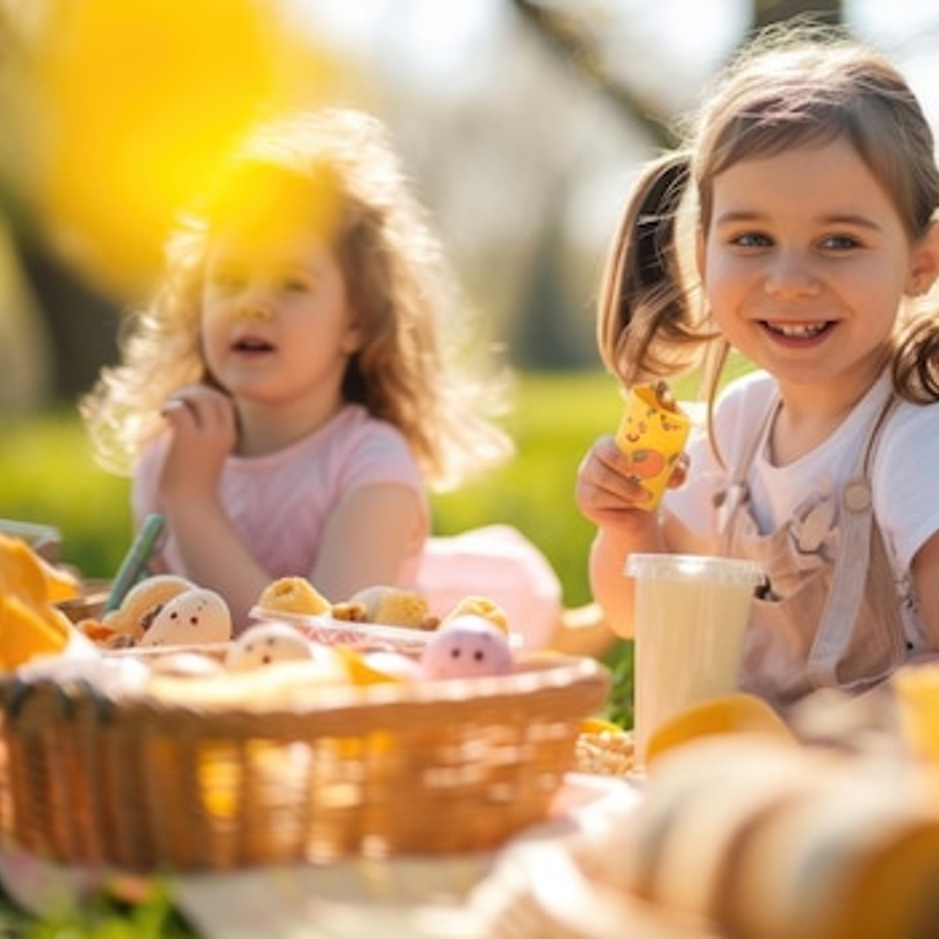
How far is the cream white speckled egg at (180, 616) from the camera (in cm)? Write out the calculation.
Edges: (139, 640), (231, 636)
Real size ≈ 13.2 cm
Size in the image = √((231 − 139)² + (640 − 636)²) = 92 px
Focal length ≈ 2190 px
Depth = focal length × real size ÷ size in the image = 2190 × 13.2 ÷ 92 = 314.2 cm
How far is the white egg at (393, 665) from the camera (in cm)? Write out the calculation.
Edges: (365, 653), (422, 678)
Real size ≈ 7.5 cm
Size in the image = √((422 − 365)² + (678 − 653)²) = 62 px
Depth = focal length × real size ÷ size in the image = 2190 × 7.5 ÷ 62 = 264.9 cm
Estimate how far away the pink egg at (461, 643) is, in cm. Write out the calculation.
Edges: (421, 656), (512, 656)
Real size ≈ 10.6 cm
Size in the image = 512 − 421 = 91 px
Depth = focal length × real size ÷ size in the image = 2190 × 10.6 ÷ 91 = 255.1 cm
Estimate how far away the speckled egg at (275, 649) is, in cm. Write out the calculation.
Edges: (225, 659), (313, 643)
Real size ≈ 10.5 cm
Size in the image = √((313 − 225)² + (659 − 643)²) = 89 px
Depth = focal length × real size ÷ size in the image = 2190 × 10.5 ÷ 89 = 258.4 cm
